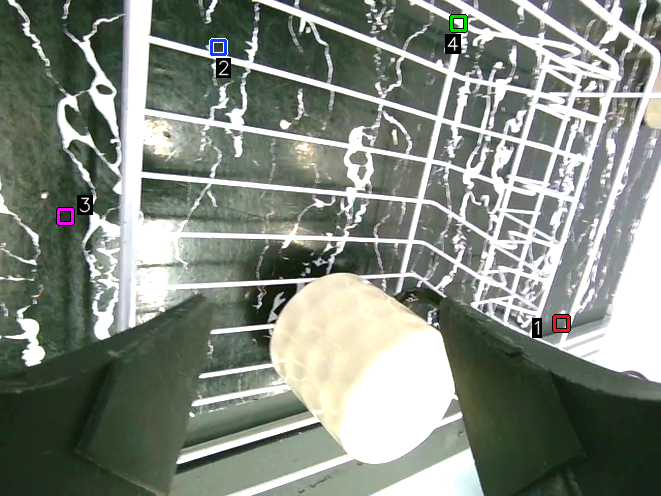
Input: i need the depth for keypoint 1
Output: 56.6 centimeters
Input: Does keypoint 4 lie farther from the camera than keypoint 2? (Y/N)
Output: Y
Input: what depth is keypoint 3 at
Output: 19.5 centimeters
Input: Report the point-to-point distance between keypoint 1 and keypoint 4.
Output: 44.9 centimeters
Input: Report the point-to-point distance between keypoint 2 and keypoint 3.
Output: 11.6 centimeters
